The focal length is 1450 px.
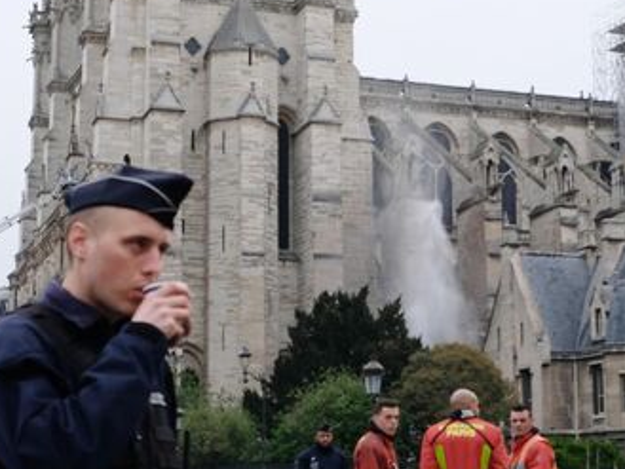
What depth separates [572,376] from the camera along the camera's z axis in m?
51.6

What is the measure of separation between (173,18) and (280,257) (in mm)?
10371

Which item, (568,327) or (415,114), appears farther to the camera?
(415,114)

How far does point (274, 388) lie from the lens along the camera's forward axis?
162 feet

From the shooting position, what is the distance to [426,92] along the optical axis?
71152 millimetres

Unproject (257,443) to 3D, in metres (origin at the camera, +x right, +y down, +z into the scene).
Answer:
(-1.80, 6.88, 48.09)

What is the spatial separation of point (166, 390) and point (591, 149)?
2817 inches

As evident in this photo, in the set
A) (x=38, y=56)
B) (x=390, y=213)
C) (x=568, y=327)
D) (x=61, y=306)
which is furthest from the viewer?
(x=38, y=56)

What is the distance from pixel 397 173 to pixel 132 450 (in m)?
60.8

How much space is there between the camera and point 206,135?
190 ft

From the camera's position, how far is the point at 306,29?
59.9 m

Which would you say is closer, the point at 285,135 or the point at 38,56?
the point at 285,135

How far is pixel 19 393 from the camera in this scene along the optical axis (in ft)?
10.0

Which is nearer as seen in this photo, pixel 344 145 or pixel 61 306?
pixel 61 306

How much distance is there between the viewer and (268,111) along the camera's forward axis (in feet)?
186

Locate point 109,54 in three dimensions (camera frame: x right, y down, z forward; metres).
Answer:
(-8.04, -7.16, 58.10)

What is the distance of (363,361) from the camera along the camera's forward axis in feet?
158

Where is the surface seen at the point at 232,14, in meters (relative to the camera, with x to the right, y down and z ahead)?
(-3.19, -8.83, 58.35)

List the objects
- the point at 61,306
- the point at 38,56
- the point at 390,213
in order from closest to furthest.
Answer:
the point at 61,306
the point at 390,213
the point at 38,56

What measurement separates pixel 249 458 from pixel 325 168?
47.4 ft

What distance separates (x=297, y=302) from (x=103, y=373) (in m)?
54.8

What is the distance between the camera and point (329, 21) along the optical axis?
60435 mm

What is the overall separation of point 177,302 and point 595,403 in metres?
49.3
